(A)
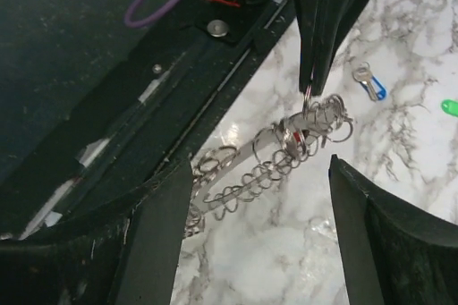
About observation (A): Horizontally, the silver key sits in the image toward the right.
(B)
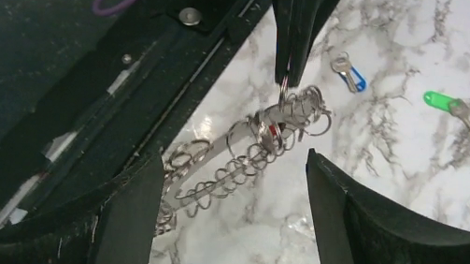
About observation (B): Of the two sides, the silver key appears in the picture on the right.
